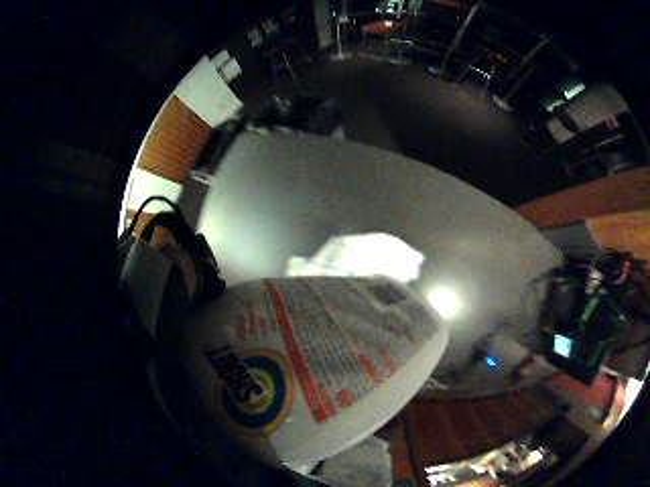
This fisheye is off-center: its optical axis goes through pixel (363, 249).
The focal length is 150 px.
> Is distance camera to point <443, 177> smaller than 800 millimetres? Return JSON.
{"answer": true}
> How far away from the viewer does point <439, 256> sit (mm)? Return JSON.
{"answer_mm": 378}
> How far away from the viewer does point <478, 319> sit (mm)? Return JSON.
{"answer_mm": 360}
